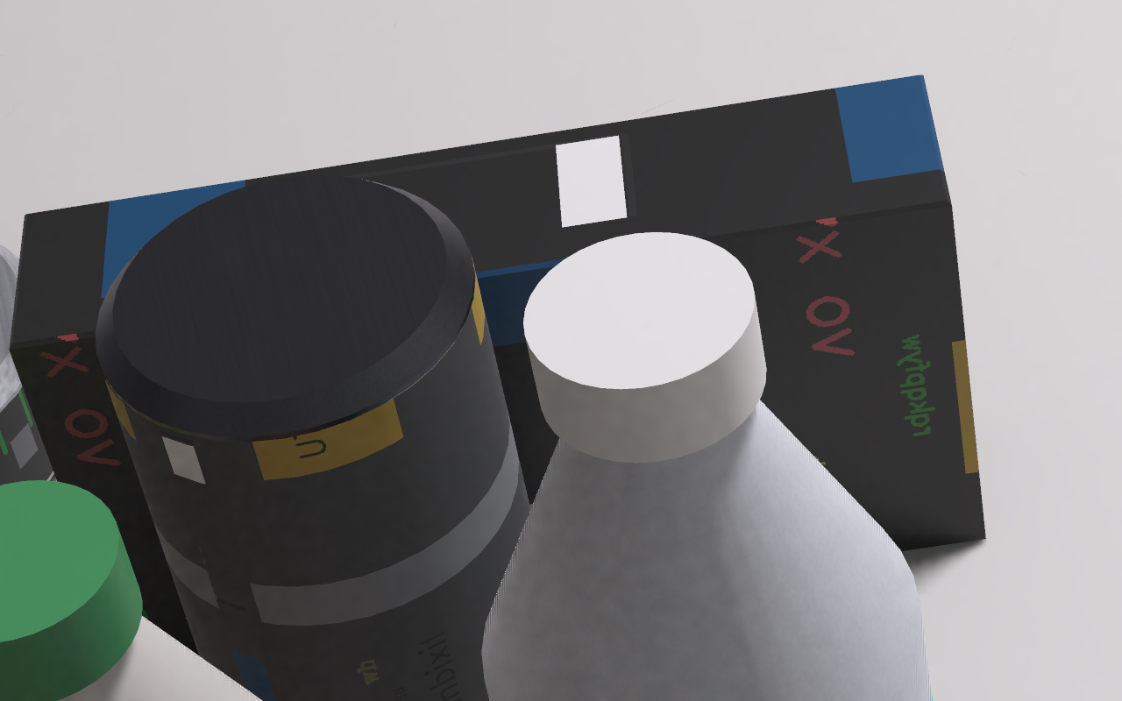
### The surface at [605, 546] and the can at [320, 437]: which is further from the camera?
A: the surface at [605, 546]
B: the can at [320, 437]
B

### Tell me the distance between the can at [320, 437] and the surface at [90, 298].
A: 0.9 inches
B: 3.7 inches
C: 1.8 inches
B

### Is the surface at [90, 298] in excess of 60 inches from the lens?
A: Yes
B: No
B

### Is the surface at [76, 575] further back in the scene than the surface at [466, 658]?
A: Yes
B: No
B

### distance from camera to the surface at [441, 651]?
A: 22.8 inches
B: 7.5 inches
C: 13.0 inches
A

### How far from the camera would you say the surface at [95, 426] is?
A: 12.9 inches
B: 24.6 inches
B

### What is the distance between the camera and the surface at [188, 293]?
A: 12.6 inches
B: 22.1 inches
B

